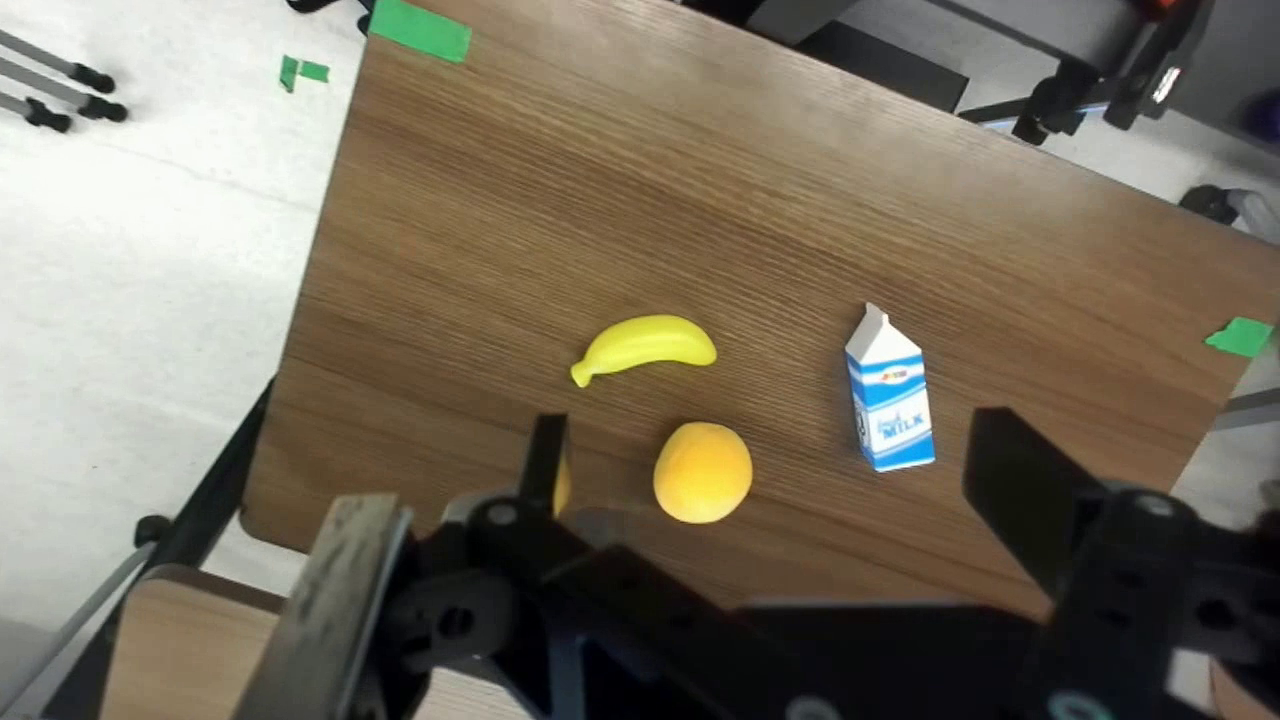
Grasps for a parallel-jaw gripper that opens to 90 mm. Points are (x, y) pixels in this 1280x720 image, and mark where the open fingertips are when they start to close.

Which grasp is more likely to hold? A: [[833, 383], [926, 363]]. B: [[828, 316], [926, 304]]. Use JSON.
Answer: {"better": "A", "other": "slips"}

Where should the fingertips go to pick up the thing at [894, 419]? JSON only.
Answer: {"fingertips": [[828, 423], [937, 354]]}

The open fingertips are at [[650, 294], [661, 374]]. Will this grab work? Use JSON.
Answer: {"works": true}

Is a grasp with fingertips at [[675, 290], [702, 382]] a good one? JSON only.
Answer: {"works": true}

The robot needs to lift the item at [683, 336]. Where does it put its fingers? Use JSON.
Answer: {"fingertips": [[633, 301], [646, 372]]}

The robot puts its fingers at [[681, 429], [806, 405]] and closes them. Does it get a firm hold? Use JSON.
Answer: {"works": false, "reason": "finger_hits_object"}

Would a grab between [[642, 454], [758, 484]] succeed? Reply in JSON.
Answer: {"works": true}

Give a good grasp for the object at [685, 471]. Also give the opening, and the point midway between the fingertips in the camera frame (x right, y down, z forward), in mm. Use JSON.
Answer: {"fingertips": [[639, 477], [762, 455]], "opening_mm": 88, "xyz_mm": [41, 74, 520]}

